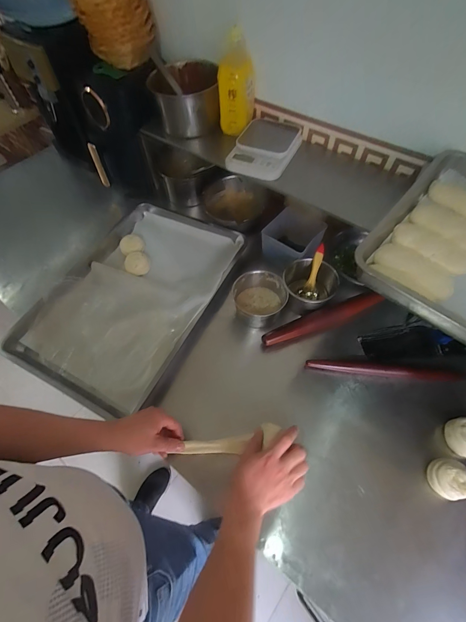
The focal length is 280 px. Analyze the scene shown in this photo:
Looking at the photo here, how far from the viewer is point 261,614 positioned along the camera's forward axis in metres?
1.060

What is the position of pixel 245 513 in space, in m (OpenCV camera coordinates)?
(0.020, 0.332, 0.452)

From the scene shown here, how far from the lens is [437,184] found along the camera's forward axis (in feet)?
2.037

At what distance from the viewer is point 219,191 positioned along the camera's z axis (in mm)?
921

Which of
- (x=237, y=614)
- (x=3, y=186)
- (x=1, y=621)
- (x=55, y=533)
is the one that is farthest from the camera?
(x=3, y=186)

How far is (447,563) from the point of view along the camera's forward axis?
50.1 centimetres

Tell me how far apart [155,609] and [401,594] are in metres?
0.417

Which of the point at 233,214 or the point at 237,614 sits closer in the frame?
the point at 237,614

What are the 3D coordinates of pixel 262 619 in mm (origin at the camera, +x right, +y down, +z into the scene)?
(114, 1203, 1057)

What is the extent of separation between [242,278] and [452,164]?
18.73 inches

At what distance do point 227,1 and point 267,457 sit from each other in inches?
44.46

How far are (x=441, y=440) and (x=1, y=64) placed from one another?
7.204 ft

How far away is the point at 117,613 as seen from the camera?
0.263 metres

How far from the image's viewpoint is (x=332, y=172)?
762 mm

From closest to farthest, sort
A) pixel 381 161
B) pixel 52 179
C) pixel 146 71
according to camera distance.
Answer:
pixel 381 161, pixel 146 71, pixel 52 179

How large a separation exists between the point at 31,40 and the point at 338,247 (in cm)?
106.6

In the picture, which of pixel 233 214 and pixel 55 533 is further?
pixel 233 214

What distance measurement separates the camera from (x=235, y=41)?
67.9 cm

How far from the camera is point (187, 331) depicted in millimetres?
677

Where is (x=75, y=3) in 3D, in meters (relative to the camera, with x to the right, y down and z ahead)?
(-0.386, -0.747, 0.713)

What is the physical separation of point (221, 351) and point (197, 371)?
0.089m

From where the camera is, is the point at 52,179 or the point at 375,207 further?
the point at 52,179

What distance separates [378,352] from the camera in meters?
0.687
